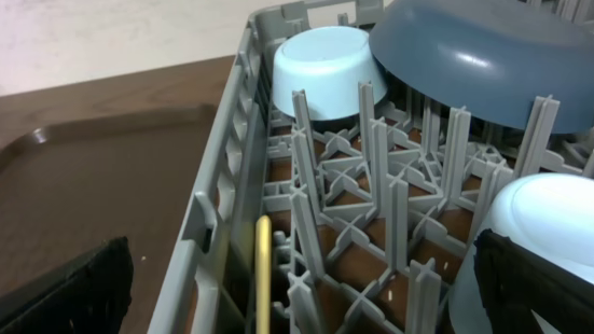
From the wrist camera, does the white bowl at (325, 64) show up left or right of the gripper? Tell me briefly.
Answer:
Hmm, right.
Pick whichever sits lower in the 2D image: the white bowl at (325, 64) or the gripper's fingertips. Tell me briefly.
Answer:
In the 2D image, the gripper's fingertips appear lower than the white bowl at (325, 64).
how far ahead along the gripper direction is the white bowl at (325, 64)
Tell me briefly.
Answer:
About 9.1 inches.
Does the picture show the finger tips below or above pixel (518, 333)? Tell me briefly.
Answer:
The finger tips appear above pixel (518, 333) in the picture.
